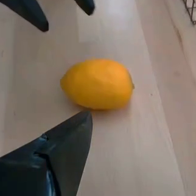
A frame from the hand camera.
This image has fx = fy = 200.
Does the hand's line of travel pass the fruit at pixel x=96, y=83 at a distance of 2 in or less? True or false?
true
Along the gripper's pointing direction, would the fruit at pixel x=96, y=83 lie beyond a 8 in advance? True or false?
false
